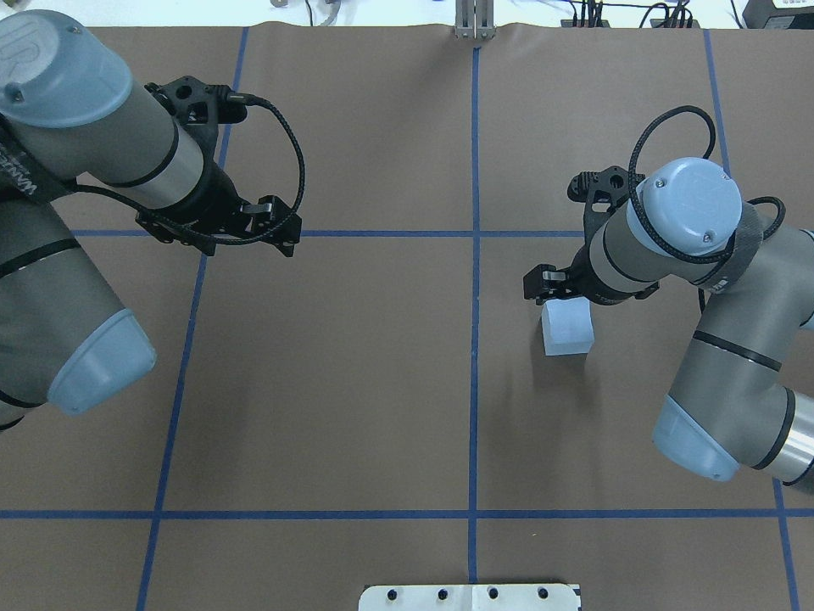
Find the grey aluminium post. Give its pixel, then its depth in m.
(474, 19), 0.991 m
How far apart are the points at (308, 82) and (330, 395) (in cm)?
53.6
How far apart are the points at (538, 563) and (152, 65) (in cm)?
99.8
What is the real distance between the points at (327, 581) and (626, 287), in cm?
51.1
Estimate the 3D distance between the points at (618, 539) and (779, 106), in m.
0.743
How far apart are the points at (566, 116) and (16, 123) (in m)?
0.763
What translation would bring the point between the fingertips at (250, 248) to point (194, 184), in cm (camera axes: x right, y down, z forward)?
2.5, -3.6, -17.8
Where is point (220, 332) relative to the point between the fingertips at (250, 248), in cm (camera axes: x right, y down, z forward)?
-10.7, 10.3, 16.2
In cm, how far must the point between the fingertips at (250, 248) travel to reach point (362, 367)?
23.2
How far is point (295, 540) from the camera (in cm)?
74.2
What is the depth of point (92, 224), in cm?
89.4
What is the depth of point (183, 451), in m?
0.784
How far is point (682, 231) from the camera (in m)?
0.444
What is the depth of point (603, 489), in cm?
76.9
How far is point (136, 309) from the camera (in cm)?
85.2
